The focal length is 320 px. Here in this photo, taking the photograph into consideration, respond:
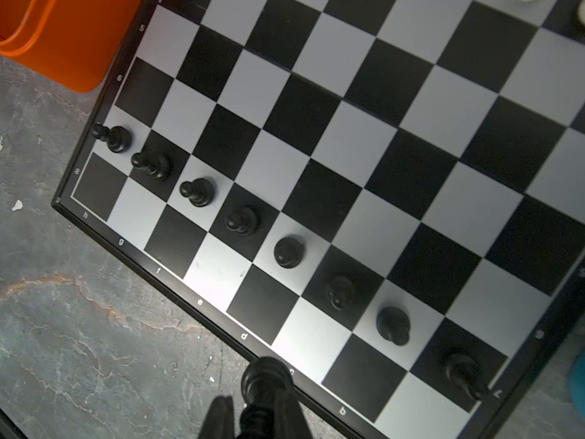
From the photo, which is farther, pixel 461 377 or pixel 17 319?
pixel 17 319

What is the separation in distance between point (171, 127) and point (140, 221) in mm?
57

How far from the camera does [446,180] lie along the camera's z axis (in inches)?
6.57

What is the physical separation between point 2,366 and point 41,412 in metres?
0.048

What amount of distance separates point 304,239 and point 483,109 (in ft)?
0.335

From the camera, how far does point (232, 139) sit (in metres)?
0.182

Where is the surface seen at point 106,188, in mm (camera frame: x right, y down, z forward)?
(-120, -18, 193)

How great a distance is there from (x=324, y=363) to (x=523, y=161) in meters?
0.131

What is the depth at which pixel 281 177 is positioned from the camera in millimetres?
177

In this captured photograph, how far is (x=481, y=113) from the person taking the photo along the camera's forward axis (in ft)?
0.543

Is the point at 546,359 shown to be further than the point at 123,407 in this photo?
No

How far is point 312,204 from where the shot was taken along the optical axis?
0.574 feet

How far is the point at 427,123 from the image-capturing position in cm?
16.8

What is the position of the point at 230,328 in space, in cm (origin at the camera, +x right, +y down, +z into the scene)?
(-3.6, 5.8, 18.0)

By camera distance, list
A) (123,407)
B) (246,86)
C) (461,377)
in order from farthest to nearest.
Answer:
(123,407) > (246,86) > (461,377)

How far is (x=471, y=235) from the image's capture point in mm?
165

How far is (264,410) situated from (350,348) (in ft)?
0.296

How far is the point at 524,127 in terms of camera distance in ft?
0.535

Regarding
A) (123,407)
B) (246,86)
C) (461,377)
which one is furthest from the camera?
(123,407)

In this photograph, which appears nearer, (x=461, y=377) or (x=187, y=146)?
(x=461, y=377)

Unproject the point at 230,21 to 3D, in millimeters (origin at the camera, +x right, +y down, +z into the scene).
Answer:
(-37, -106, 183)

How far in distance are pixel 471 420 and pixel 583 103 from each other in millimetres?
144

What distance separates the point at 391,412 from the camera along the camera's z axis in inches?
6.63
